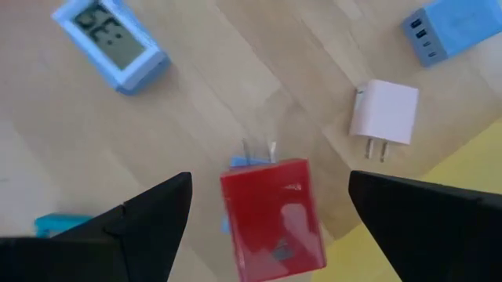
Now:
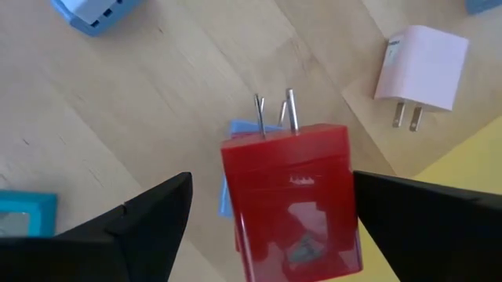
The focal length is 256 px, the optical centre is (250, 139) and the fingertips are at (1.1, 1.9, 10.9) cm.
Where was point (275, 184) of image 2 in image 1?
[259, 203]
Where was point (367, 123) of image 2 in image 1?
[344, 155]
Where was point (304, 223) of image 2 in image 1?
[281, 231]
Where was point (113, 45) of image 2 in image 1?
[144, 102]
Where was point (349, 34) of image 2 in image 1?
[325, 84]
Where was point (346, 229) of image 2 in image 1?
[312, 235]
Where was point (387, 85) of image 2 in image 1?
[356, 126]
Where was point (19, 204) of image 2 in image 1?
[67, 223]
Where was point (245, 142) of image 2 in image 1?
[236, 172]
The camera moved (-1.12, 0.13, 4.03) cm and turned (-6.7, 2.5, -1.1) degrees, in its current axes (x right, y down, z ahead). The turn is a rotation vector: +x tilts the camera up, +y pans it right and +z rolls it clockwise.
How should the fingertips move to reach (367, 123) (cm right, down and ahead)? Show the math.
Match in image 1: (344, 155)
Lens distortion: small
Without the rotation = (344, 155) rotated by (6.7, -2.5, 1.1) degrees = (331, 127)
Shift in x = 331 - 367 = -36 px
Pixels from centre = 331 - 250 = 81 px
Depth = (focal length * move right - pixels from centre * move ahead) / shift = (256 * (-1.12) - 81 * 4.03) / (-36) = (-286.72 - 326.43) / (-36) = -613.15 / (-36) = 17.0 cm
Right of the camera = (x - centre x) * depth / focal length = (367 - 250) * 17.0 / 256 = 7.8 cm
Down from the camera = (y - centre y) * depth / focal length = (123 - 139) * 17.0 / 256 = -1.1 cm
From the fingertips = (right, down, depth) - fingertips = (7.8, -1.1, 17.0) - (1.1, 1.9, 10.9) = (6.7, -3.0, 6.1) cm
Would the fingertips close on that exact spot? no
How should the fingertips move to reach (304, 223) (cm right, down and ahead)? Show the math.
Match in image 1: (281, 231)
Lens distortion: small
Without the rotation = (281, 231) rotated by (6.7, -2.5, 1.1) degrees = (267, 199)
Shift in x = 267 - 304 = -37 px
Pixels from centre = 267 - 250 = 17 px
Depth = (focal length * move right - pixels from centre * move ahead) / shift = (256 * (-1.12) - 17 * 4.03) / (-37) = (-286.72 - 68.51) / (-37) = -355.23 / (-37) = 9.6 cm
Right of the camera = (x - centre x) * depth / focal length = (304 - 250) * 9.6 / 256 = 2.0 cm
Down from the camera = (y - centre y) * depth / focal length = (223 - 139) * 9.6 / 256 = 3.1 cm
From the fingertips = (right, down, depth) - fingertips = (2.0, 3.1, 9.6) - (1.1, 1.9, 10.9) = (0.9, 1.2, -1.3) cm
Would the fingertips close on that exact spot? yes
